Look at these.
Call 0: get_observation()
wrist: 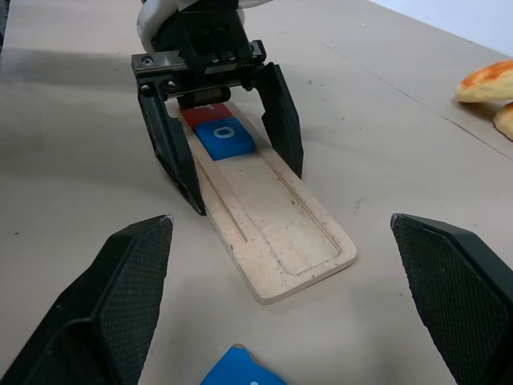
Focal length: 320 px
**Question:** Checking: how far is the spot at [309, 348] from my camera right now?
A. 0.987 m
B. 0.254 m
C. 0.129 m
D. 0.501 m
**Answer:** C

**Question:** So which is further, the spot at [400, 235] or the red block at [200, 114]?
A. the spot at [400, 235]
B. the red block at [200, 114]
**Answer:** B

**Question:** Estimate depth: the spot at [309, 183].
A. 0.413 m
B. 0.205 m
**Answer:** B

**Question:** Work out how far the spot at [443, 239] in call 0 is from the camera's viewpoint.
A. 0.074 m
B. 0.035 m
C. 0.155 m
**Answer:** A

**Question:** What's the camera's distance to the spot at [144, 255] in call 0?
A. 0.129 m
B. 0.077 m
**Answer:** B

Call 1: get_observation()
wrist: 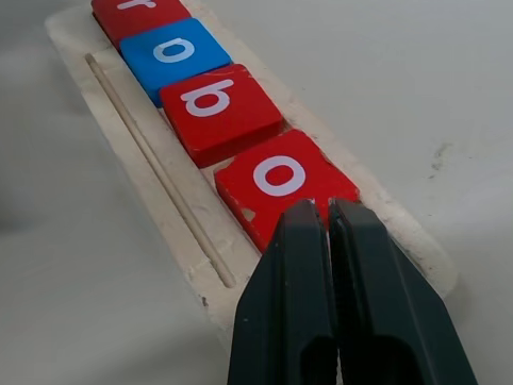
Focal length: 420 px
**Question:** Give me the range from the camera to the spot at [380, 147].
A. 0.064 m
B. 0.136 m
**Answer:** B

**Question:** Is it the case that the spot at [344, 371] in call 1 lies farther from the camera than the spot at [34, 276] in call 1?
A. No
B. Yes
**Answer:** A

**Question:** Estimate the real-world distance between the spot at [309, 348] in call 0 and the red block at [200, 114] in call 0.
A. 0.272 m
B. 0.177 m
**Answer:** B

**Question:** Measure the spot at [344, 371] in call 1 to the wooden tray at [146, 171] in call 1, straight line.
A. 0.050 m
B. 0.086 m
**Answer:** B

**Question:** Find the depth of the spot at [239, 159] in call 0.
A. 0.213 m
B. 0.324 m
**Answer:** A

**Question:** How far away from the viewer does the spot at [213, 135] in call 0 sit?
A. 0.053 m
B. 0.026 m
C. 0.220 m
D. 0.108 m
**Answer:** C

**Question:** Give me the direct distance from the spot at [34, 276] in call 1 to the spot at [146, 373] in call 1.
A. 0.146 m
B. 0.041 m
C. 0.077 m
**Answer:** B

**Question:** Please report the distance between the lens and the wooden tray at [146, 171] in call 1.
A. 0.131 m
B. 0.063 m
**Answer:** A

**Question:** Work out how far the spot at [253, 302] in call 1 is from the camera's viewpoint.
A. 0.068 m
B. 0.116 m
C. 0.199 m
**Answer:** A

